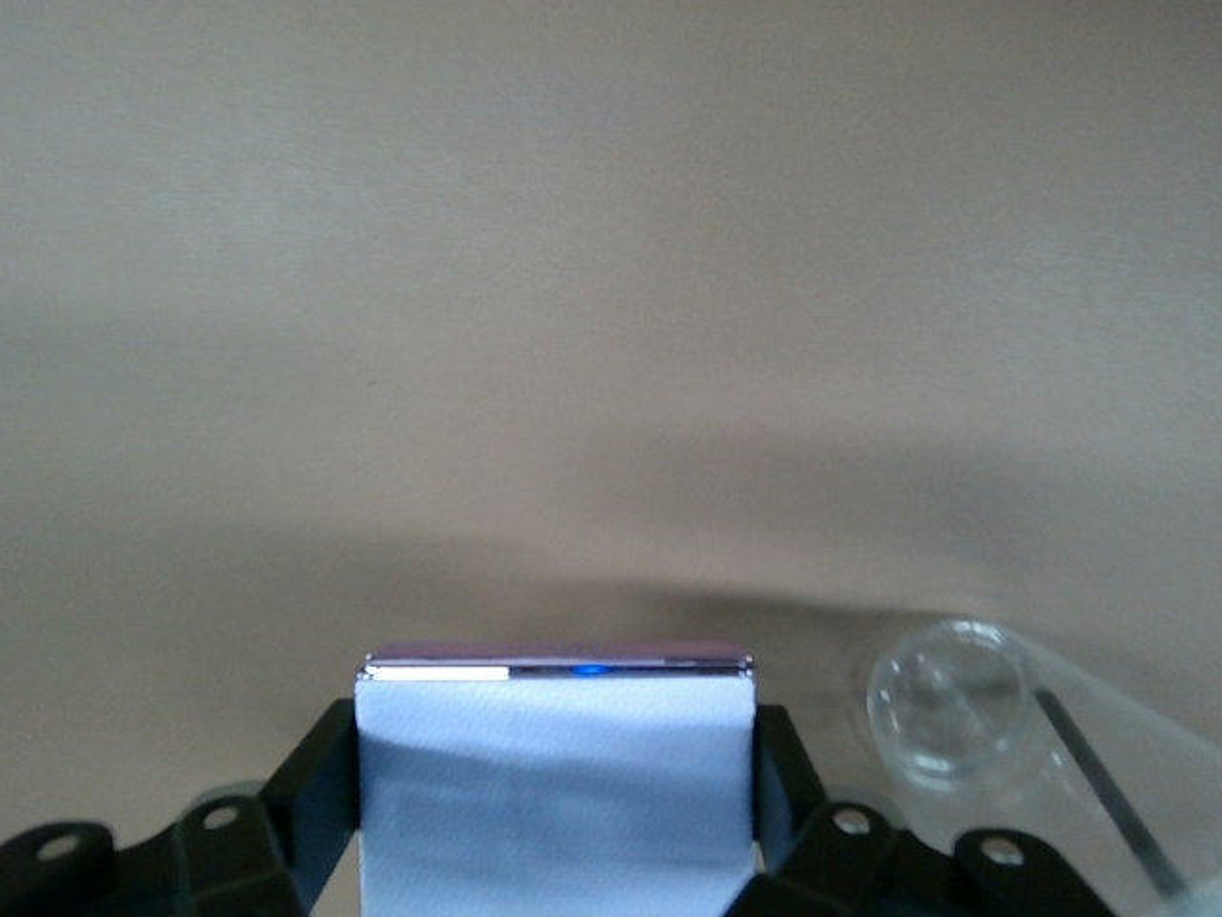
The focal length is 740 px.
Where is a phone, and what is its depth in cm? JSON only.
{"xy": [566, 782], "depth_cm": 13.5}
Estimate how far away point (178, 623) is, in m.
0.25
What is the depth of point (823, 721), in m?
0.26
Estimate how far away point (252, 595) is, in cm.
25.0
